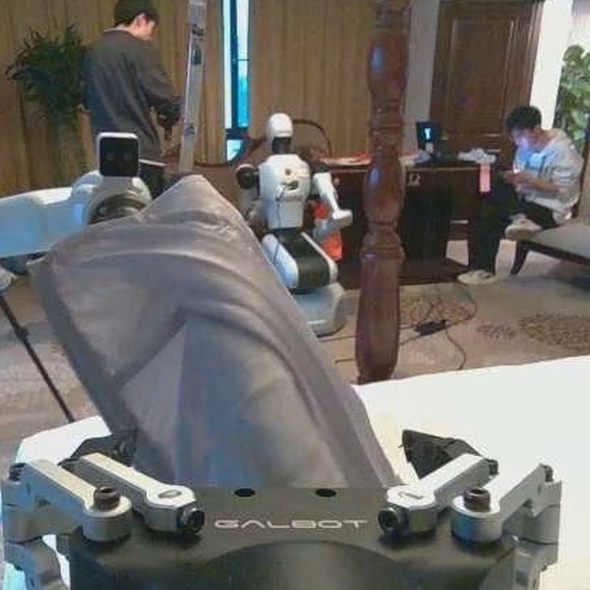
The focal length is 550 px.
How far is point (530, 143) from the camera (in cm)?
365.1
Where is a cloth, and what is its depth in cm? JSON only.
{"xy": [556, 164], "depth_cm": 349.4}
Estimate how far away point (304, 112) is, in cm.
523.7
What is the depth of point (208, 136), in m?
5.10
